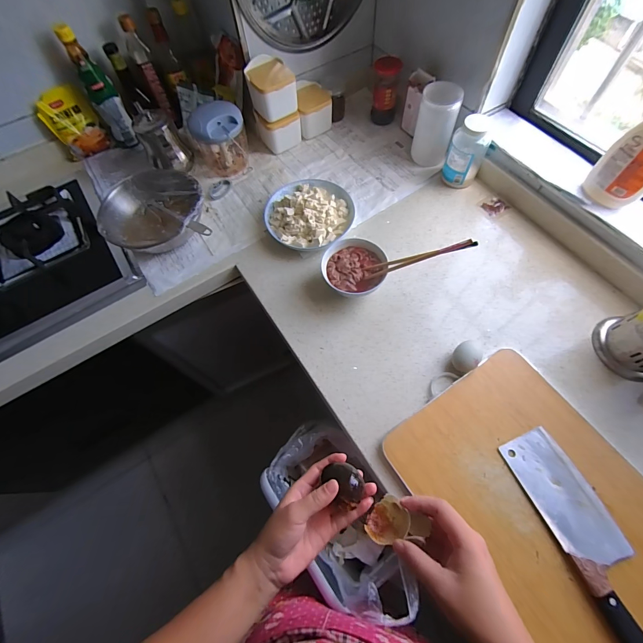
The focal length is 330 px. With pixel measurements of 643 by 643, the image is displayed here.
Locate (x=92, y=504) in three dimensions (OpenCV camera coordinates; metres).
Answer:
(-0.865, 0.688, 1.259)

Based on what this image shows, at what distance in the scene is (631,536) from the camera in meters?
0.464

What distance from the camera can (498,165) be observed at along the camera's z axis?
724mm

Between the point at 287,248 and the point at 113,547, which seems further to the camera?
the point at 113,547

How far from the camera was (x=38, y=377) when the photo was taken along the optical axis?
2.142 ft

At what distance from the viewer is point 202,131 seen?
2.353 ft

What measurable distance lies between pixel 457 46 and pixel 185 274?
2.475 feet

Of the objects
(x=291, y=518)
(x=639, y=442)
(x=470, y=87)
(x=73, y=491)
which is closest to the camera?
(x=291, y=518)

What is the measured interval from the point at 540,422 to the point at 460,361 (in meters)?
0.151

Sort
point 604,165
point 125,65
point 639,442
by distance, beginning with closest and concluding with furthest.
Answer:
point 639,442 → point 604,165 → point 125,65

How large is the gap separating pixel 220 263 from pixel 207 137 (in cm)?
28.0

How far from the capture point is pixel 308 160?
0.835 m

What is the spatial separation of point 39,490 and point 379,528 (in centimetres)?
138.0

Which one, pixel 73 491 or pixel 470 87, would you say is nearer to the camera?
pixel 470 87

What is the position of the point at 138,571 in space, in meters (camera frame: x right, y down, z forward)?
(-0.694, 0.945, 1.266)

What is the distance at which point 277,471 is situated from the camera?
60.2 centimetres

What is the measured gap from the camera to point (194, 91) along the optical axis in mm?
786

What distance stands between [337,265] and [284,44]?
559 millimetres

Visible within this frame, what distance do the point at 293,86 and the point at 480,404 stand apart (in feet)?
2.514

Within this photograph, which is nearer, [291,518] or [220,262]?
[291,518]

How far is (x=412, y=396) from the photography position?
57.1cm

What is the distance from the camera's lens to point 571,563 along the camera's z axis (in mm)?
445

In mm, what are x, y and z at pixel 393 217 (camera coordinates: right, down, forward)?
(162, -235, 736)
